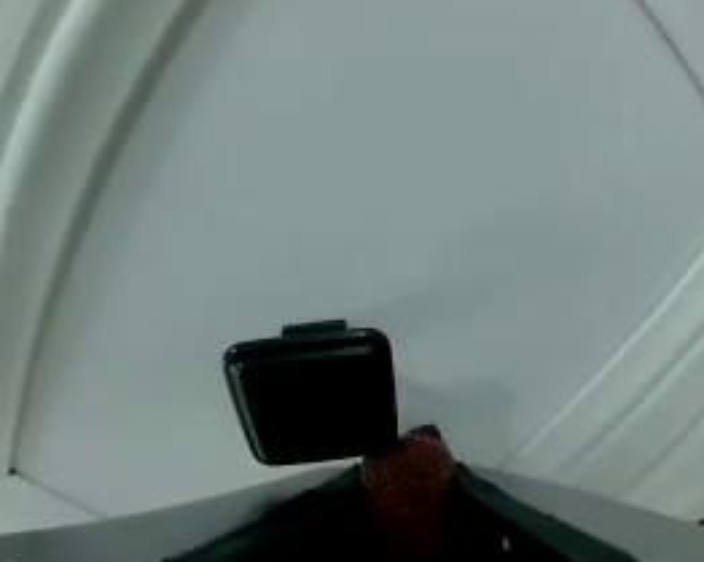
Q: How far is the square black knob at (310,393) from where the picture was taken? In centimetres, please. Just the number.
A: 7.3
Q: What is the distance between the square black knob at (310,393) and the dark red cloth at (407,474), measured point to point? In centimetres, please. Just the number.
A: 3.9
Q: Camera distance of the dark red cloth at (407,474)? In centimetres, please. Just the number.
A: 9.3
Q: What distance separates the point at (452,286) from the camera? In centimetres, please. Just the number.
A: 8.3
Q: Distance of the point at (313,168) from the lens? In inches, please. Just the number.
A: 2.8
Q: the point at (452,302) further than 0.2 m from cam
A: no
